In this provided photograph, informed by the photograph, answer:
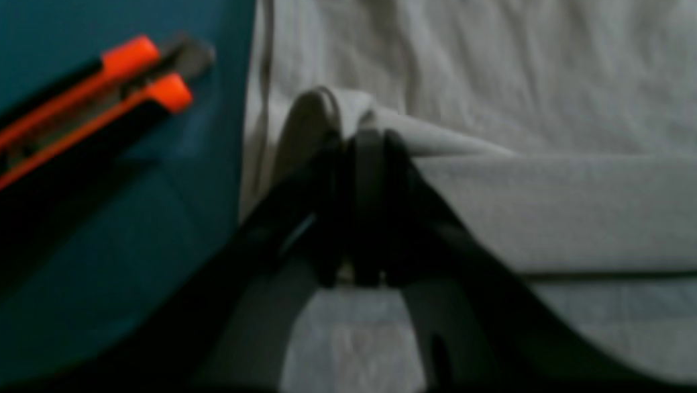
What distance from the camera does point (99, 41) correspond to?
16.1 cm

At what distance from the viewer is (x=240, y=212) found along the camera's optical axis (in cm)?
15.2

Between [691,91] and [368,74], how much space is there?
0.505ft

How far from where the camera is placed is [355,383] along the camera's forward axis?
143 mm

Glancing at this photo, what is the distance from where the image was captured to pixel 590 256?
14.3 centimetres

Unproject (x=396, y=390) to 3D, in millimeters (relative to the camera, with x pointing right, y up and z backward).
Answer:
(19, -75, -142)

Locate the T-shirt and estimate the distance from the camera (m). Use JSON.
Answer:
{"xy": [530, 43], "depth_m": 0.164}

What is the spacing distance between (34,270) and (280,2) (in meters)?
0.150

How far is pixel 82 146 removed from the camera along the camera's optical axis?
0.455 feet

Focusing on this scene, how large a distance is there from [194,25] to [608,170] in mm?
187

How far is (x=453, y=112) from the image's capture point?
159mm

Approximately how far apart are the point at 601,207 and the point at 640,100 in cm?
6.2

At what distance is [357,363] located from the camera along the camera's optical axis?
0.470 ft

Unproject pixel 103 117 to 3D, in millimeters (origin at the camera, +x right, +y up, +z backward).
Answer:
(-93, 30, -141)

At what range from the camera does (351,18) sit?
16.4cm
